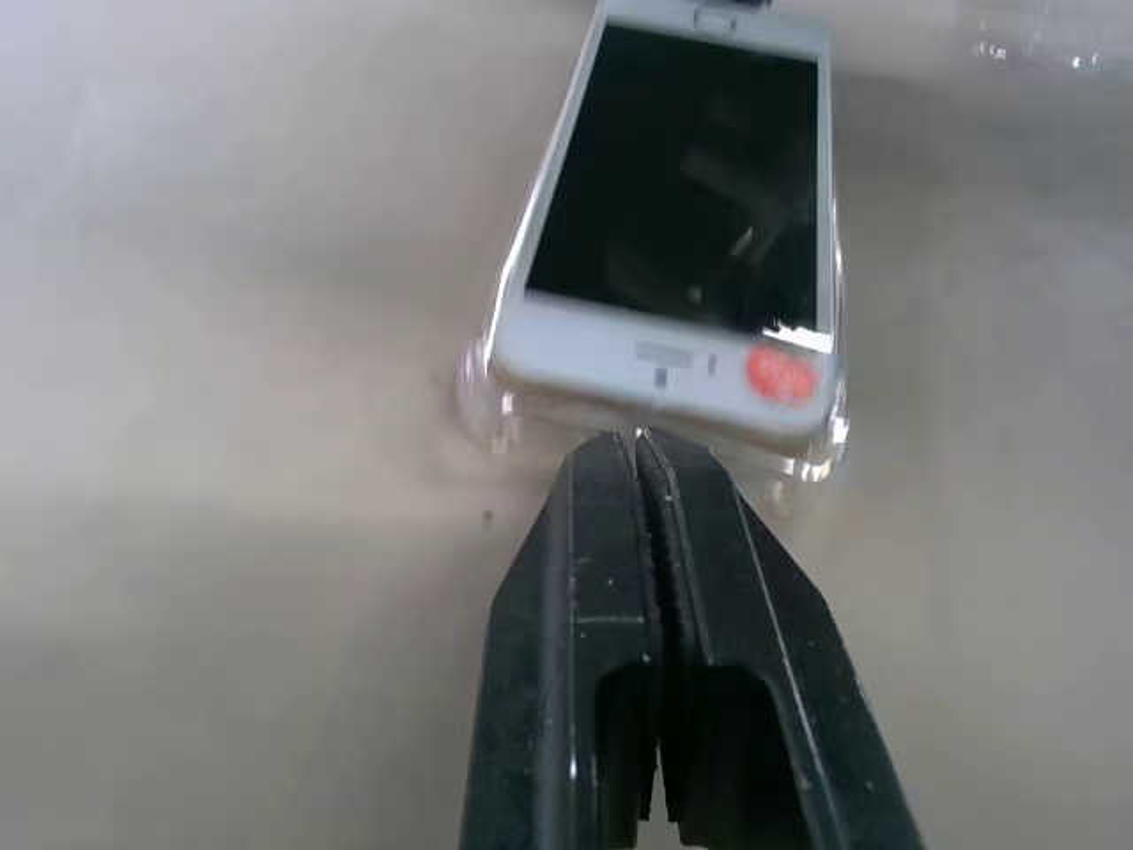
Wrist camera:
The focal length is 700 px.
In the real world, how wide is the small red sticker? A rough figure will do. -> 1 centimeter
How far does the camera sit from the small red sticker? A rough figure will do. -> 11 centimeters
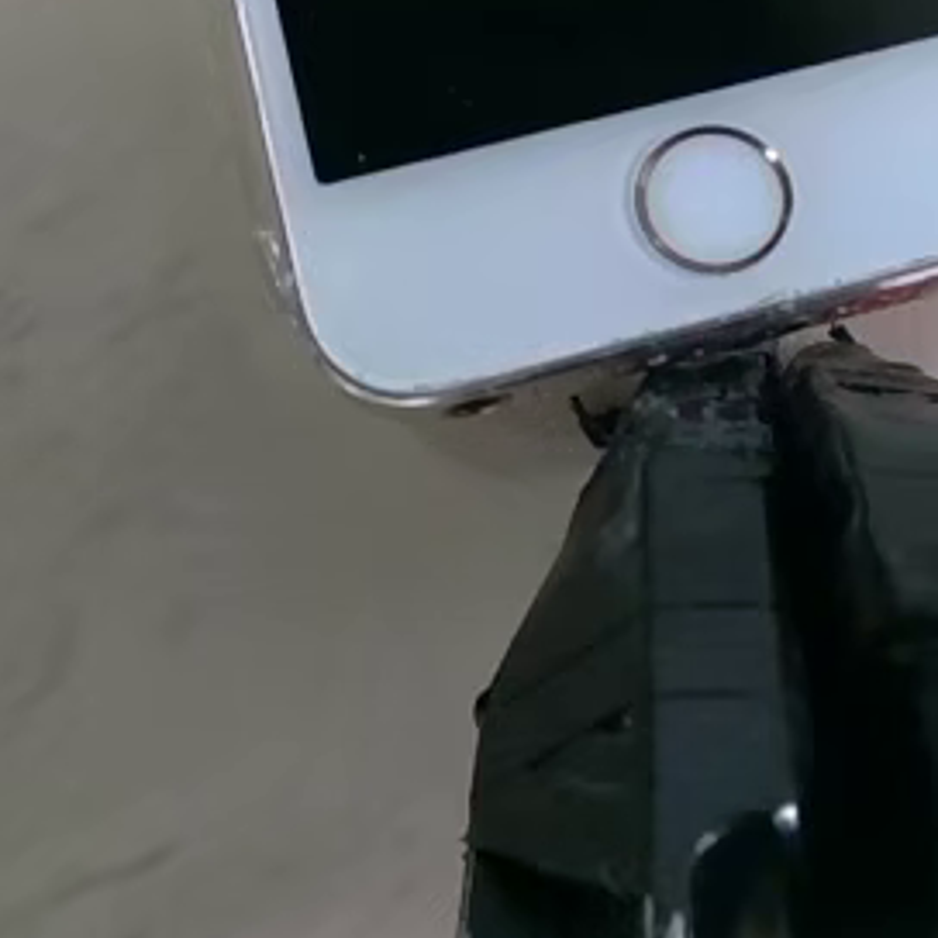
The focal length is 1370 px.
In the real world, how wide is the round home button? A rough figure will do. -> 1 centimeter
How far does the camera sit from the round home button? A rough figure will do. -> 10 centimeters
